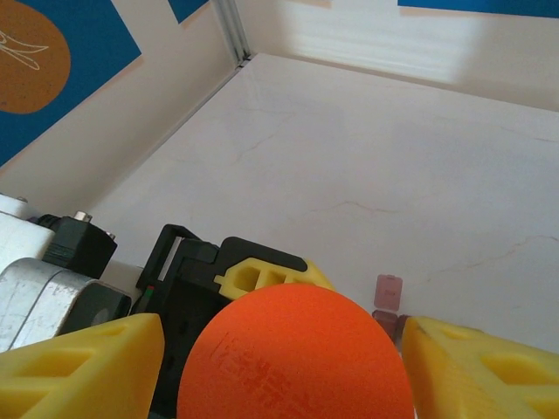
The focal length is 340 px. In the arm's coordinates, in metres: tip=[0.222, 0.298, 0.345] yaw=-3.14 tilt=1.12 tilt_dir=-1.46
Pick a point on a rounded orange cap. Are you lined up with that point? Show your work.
Rounded orange cap: at (297, 358)
Spot straight below the gripper: (282, 332)
Gap right in the image: about 0.007 m
Gap up in the image: about -0.011 m
Image right, in the arm's axes = (cos(yaw), sin(yaw)) = (cos(-3.14), sin(-3.14)) = (-1.000, -0.002)
Image up, in the arm's axes = (-sin(yaw), cos(yaw)) = (0.002, -1.000)
Move = gap right * image right + gap up * image up = 0.007 * (-1.000, -0.002) + (-0.011) * (0.002, -1.000) = (-0.007, 0.011) m
Target = tip + move = (0.222, 0.298) + (-0.007, 0.011) = (0.215, 0.309) m
Distance to move = sqrt((-0.007)^2 + 0.011^2) = 0.013 m
Lined up (within 0.02 m)? 0.013 < 0.02, so yes
